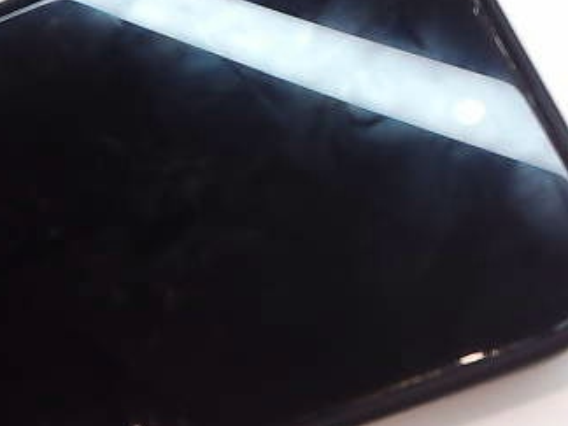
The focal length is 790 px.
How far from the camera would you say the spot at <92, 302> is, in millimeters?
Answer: Roughly 106 mm from the viewpoint.
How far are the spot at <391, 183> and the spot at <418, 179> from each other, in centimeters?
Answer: It's about 0.3 cm.
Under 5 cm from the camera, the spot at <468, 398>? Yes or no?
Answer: no
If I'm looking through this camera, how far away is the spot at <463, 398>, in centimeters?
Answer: It's roughly 10.8 cm from the lens.
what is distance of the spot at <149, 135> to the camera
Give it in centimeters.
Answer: Roughly 11.5 cm.
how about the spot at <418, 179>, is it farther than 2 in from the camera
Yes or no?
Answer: yes
